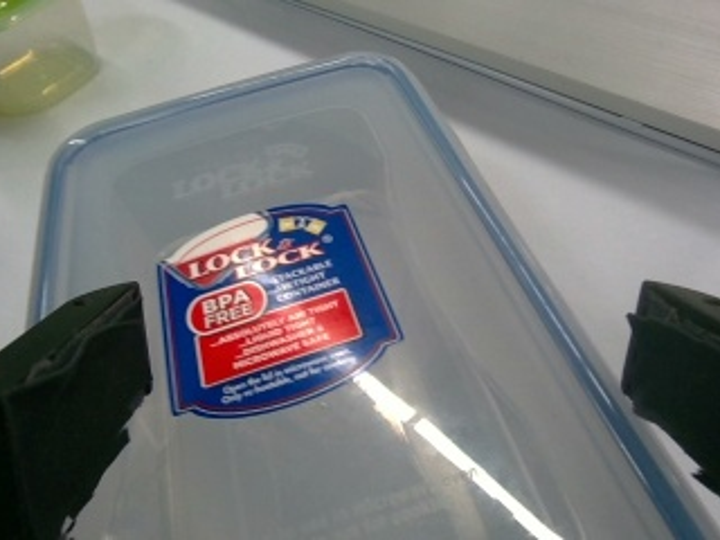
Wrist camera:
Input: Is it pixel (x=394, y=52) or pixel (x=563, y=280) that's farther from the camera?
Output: pixel (x=394, y=52)
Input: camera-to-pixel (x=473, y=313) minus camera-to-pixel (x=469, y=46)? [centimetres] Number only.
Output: -7.9
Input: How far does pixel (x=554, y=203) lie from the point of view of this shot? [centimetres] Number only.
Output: 21.3
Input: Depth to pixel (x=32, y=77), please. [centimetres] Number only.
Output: 27.8
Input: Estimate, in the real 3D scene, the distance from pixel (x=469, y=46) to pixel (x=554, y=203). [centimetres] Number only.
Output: 10.5
